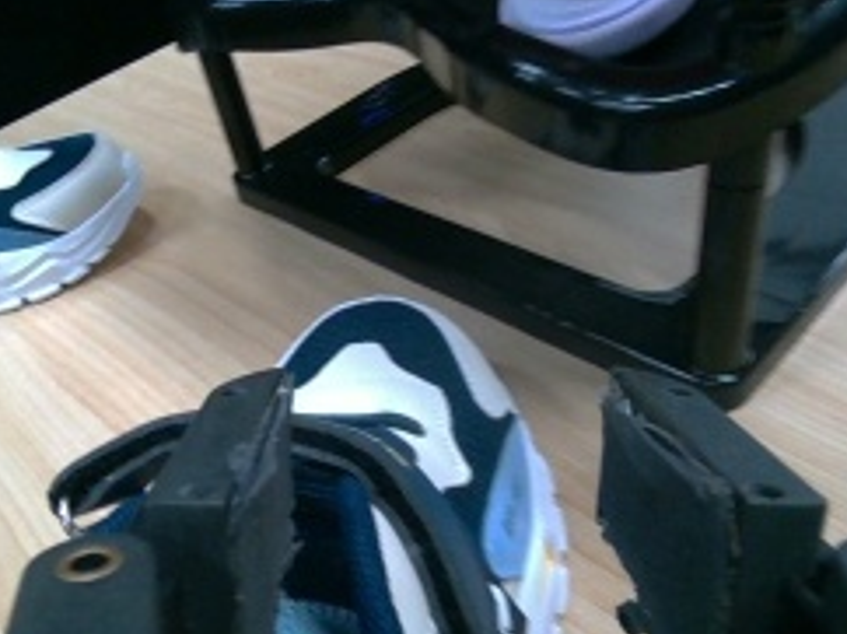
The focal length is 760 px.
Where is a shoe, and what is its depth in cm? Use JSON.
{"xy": [593, 8], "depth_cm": 18.7}
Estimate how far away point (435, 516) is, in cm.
12.4
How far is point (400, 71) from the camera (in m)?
0.432
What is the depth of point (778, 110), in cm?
16.9
